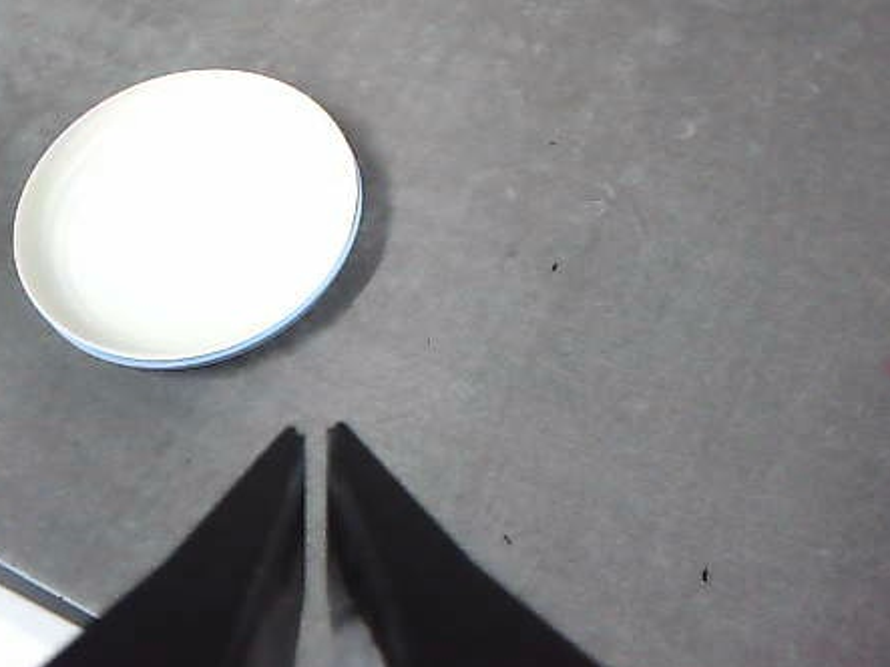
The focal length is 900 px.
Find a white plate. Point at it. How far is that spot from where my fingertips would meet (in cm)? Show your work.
Where the fingertips would meet: pixel (318, 455), depth ≈ 12.3 cm
White plate: pixel (185, 219), depth ≈ 54.2 cm
Ahead = object depth − fingertip depth = 54.2 − 12.3 = 41.9 cm
Right of the fingertips ≈ -7.6 cm
Down from the fingertips ≈ -4.1 cm
Straight-line distance = √(ahead² + right² + down²) = √(41.9² + (-7.6)² + (-4.1)²) = 42.8 cm
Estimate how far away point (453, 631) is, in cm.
7.4
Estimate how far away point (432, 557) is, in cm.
8.6
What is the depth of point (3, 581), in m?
0.449
